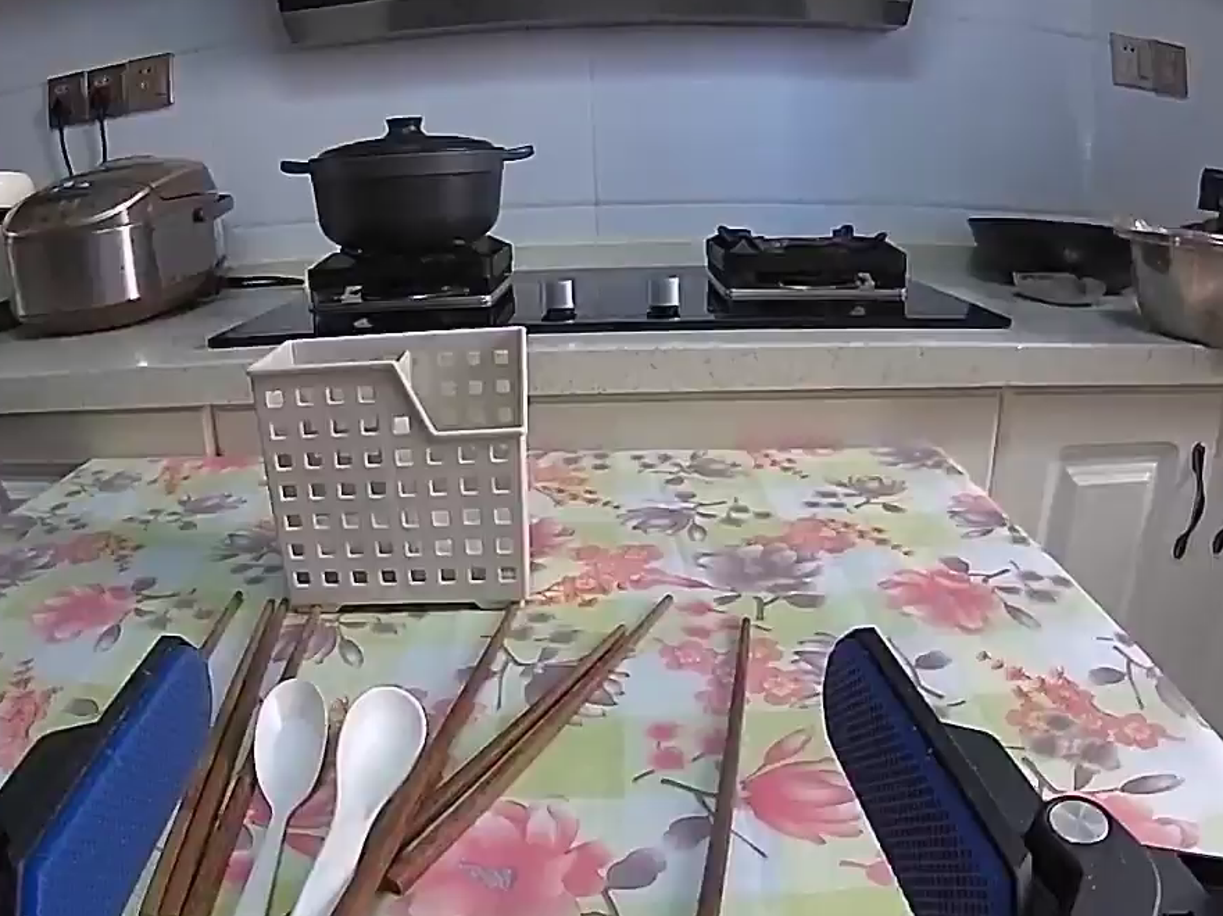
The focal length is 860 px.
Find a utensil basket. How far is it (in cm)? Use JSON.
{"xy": [393, 446], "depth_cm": 45.4}
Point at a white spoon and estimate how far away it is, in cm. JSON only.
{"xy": [293, 715], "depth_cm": 35.3}
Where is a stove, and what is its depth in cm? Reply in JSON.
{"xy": [757, 282], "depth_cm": 90.5}
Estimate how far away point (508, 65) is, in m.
1.211
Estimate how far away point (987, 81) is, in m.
1.134
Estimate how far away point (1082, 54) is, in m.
1.095
